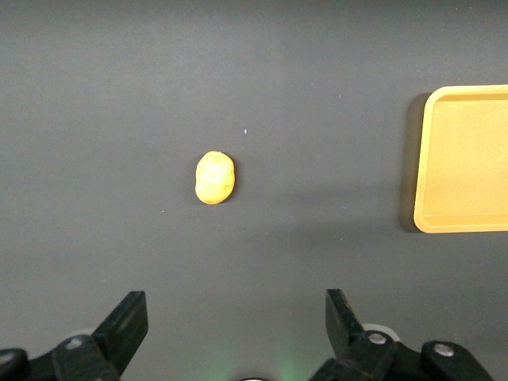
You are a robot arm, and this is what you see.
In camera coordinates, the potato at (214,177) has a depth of 20.7 inches.
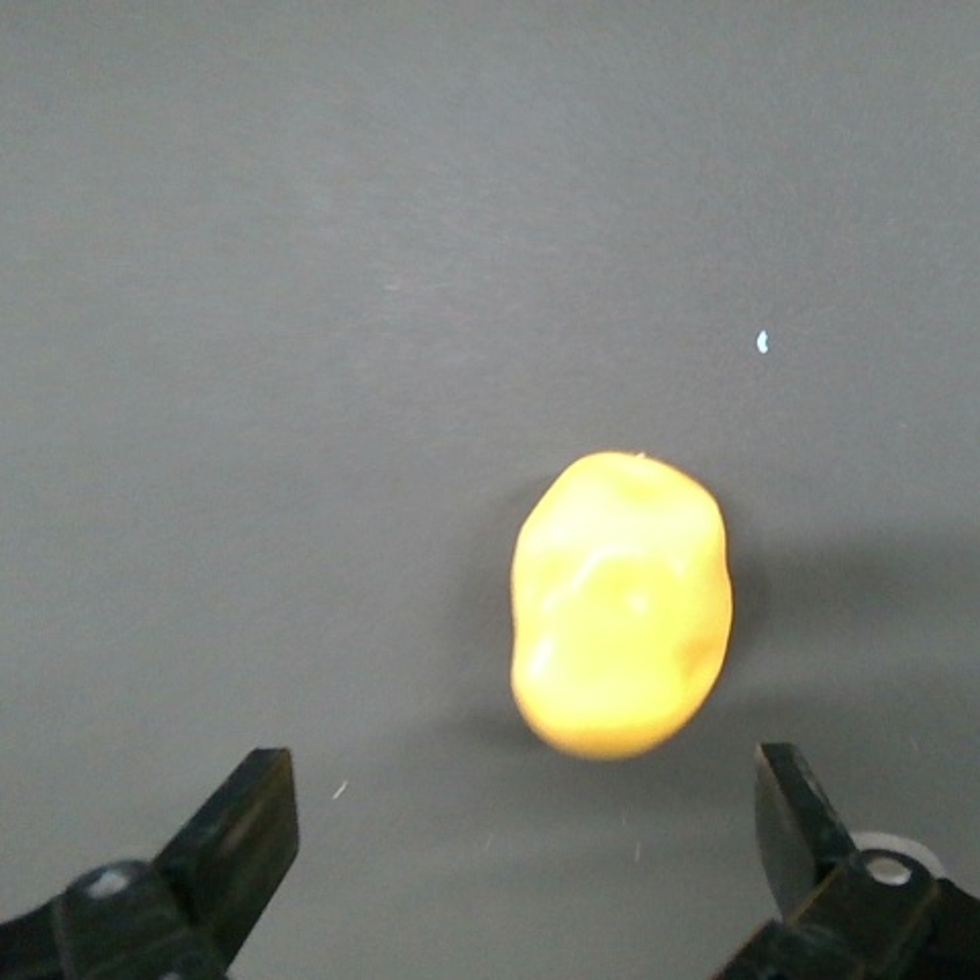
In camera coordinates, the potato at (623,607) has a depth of 8.9 inches.
